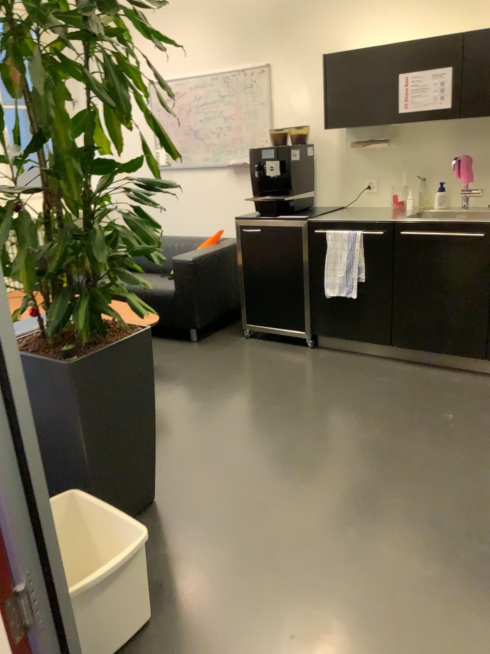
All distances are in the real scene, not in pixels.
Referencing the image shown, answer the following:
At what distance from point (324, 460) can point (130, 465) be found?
0.88m

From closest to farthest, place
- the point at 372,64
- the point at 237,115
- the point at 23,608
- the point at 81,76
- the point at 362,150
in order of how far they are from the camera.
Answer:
the point at 23,608 → the point at 81,76 → the point at 372,64 → the point at 362,150 → the point at 237,115

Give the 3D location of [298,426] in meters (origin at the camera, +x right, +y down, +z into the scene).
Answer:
(0.28, 0.54, 2.76)

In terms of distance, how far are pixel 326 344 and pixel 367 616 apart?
223 centimetres

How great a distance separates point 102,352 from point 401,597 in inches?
48.3

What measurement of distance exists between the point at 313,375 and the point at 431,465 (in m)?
1.12

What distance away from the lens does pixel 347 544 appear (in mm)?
1920

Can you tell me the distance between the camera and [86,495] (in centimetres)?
183

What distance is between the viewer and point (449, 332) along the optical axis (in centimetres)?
321

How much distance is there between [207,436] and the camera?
272 centimetres

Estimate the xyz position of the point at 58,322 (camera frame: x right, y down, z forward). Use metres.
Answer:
(-0.59, 0.01, 1.73)

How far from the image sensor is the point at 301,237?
353 cm

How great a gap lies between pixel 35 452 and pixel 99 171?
97 centimetres

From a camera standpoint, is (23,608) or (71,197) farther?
(71,197)

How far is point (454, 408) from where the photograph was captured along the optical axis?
9.27 feet

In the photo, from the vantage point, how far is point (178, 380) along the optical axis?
135 inches

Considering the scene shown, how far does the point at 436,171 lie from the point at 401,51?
2.53ft

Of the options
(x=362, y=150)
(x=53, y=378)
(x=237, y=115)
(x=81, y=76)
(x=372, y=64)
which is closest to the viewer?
(x=81, y=76)

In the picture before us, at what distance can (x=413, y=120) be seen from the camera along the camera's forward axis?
321cm

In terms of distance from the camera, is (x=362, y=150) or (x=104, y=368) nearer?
(x=104, y=368)

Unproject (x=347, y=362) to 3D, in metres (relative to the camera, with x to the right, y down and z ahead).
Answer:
(0.67, 0.28, 3.53)

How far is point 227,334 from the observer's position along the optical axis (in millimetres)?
4246

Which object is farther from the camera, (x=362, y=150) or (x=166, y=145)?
(x=362, y=150)
